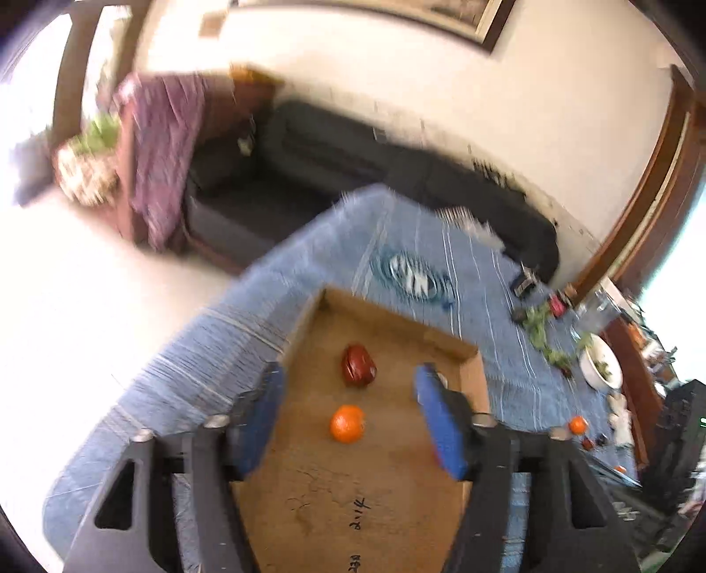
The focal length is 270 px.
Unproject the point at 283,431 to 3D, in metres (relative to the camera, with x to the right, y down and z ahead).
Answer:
(-0.054, 0.108, 0.193)

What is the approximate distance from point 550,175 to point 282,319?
5.468ft

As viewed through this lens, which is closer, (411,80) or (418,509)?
(418,509)

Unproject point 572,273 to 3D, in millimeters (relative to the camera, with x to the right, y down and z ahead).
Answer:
(1432, -146, 1332)

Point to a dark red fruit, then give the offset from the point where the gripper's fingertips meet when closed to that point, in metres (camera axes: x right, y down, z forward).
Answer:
(358, 366), offset (0.007, 0.028, 0.106)

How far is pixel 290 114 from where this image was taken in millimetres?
1238

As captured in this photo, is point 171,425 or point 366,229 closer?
point 171,425

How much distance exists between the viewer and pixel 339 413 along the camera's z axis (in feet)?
0.64

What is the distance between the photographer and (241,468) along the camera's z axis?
61 millimetres

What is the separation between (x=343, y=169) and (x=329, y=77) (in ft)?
2.25

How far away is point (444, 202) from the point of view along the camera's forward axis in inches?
47.95

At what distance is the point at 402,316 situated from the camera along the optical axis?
29.2cm

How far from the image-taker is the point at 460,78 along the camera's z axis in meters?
1.04

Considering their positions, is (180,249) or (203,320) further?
(180,249)

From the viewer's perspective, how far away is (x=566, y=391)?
0.36 m

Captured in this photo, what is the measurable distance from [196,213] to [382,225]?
3.036ft

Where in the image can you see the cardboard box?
[309, 331]

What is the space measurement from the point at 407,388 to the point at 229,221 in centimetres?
99.3

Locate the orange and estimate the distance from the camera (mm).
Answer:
[347,423], 190 mm

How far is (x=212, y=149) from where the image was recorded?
3.518ft
